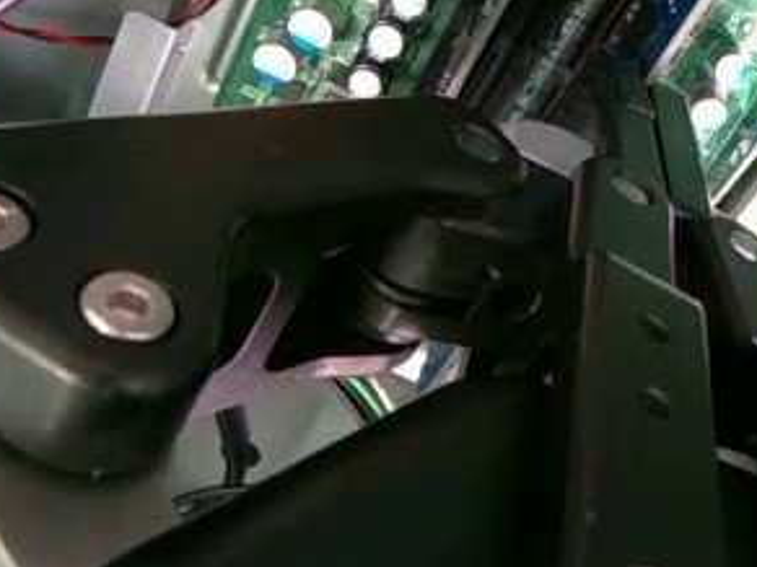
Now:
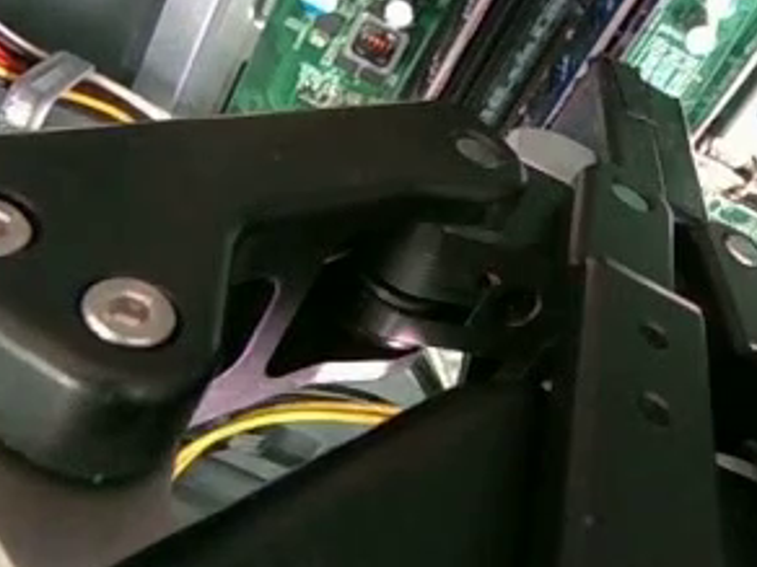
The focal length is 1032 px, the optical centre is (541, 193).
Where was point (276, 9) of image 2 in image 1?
[229, 74]
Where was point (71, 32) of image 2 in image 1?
[5, 94]
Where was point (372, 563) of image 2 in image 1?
on the gripper
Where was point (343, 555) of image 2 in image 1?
on the gripper
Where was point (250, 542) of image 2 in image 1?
on the gripper
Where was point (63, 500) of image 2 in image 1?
on the gripper
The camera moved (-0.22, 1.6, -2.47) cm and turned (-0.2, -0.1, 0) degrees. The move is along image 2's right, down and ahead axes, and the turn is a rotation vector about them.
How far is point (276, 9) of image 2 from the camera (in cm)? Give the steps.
Same point in image 1: (229, 74)
Lens distortion: small
Without the rotation = (229, 74) rotated by (0.2, 0.1, 0) degrees = (231, 70)
Parallax in y = 70 - 9 = 61 px
Pixels from centre = 70 - 193 = -123 px
Depth = (focal length * move down - pixels from centre * move ahead) / parallax = (1032 * 1.6 - (-123) * (-2.47)) / 61 = (1651.2 - 303.81) / 61 = 1347.39 / 61 = 22.1 cm
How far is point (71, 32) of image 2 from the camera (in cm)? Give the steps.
Same point in image 1: (5, 94)
Lens distortion: small
Without the rotation = (5, 94) rotated by (0.2, 0.1, 0) degrees = (7, 90)
Parallax in x = 7 - 71 = -64 px
Pixels from centre = 7 - 541 = -534 px
Depth = (focal length * move right - pixels from centre * move ahead) / parallax = (1032 * (-0.22) - (-534) * (-2.47)) / (-64) = (-227.04 - 1318.98) / (-64) = -1546.02 / (-64) = 24.2 cm
